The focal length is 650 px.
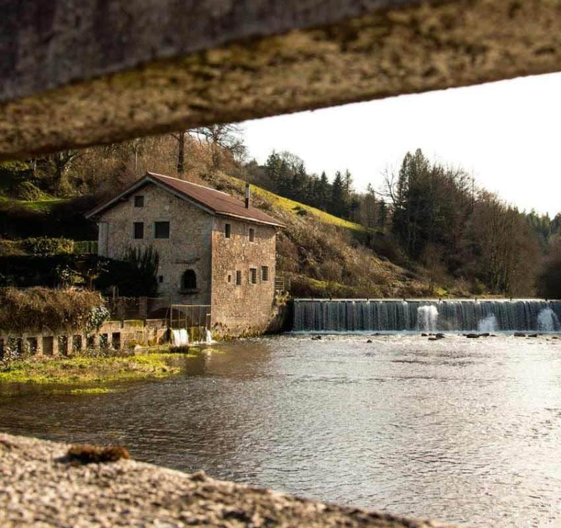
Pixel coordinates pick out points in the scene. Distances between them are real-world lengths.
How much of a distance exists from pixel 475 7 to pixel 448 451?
868 centimetres

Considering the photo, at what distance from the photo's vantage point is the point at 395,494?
7.89 metres

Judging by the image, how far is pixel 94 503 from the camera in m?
3.66

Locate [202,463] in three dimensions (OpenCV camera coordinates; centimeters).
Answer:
(-107, 273, 894)

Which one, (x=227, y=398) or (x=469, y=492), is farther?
(x=227, y=398)

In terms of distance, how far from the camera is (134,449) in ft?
31.0

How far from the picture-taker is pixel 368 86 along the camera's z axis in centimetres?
297

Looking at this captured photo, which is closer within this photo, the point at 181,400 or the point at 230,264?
the point at 181,400

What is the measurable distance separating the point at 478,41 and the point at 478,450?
866 centimetres

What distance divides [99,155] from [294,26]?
154 feet

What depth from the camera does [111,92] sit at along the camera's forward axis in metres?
3.04

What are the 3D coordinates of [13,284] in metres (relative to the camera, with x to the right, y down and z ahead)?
(-10.91, 0.82, 26.72)

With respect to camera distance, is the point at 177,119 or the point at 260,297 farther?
the point at 260,297

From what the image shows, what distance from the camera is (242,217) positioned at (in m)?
30.3

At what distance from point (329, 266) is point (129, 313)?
28.0 meters

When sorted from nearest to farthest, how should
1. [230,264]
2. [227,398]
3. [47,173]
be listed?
[227,398] → [230,264] → [47,173]

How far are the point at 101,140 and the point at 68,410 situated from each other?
31.0ft

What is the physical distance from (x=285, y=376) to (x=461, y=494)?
9.80m

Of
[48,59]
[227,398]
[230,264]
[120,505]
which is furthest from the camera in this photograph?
[230,264]

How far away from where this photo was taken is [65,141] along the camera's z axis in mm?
3740

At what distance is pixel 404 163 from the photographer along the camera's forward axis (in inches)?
2633

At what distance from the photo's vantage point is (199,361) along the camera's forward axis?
67.0 feet

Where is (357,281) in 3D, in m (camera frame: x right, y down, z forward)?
(5.88, 1.34, 49.97)
